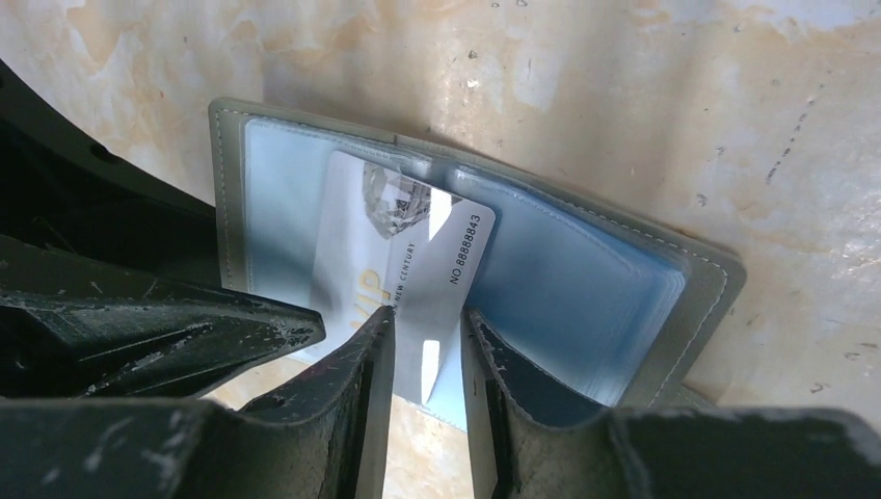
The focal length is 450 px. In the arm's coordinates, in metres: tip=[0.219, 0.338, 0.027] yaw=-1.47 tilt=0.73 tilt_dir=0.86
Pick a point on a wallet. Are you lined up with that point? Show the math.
Wallet: at (604, 293)
Going straight down, the gripper lands at: (429, 314)
Gap right in the image ~ 0.053 m
Gap up in the image ~ 0.019 m
Image right, in the arm's axes = (cos(yaw), sin(yaw)) = (cos(-1.47), sin(-1.47)) = (0.101, -0.995)
Image up, in the arm's axes = (-sin(yaw), cos(yaw)) = (0.995, 0.101)
Move = gap right * image right + gap up * image up = 0.053 * (0.101, -0.995) + 0.019 * (0.995, 0.101) = (0.024, -0.051) m
New position = tip + move = (0.219, 0.338) + (0.024, -0.051) = (0.243, 0.287) m
Distance to move = sqrt(0.024**2 + (-0.051)**2) = 0.056 m
Lined up (within 0.02 m)? 0.056 >= 0.02, so no
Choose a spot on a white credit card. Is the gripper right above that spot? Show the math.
White credit card: at (402, 231)
Going straight down, the gripper lands at: (429, 314)
Gap right in the image ~ -0.007 m
Gap up in the image ~ 0.028 m
Image right, in the arm's axes = (cos(yaw), sin(yaw)) = (cos(-1.47), sin(-1.47)) = (0.101, -0.995)
Image up, in the arm's axes = (-sin(yaw), cos(yaw)) = (0.995, 0.101)
Move = gap right * image right + gap up * image up = -0.007 * (0.101, -0.995) + 0.028 * (0.995, 0.101) = (0.027, 0.010) m
New position = tip + move = (0.219, 0.338) + (0.027, 0.010) = (0.246, 0.348) m
Distance to move = sqrt(0.027**2 + 0.010**2) = 0.029 m
Lined up (within 0.02 m)? 0.029 >= 0.02, so no
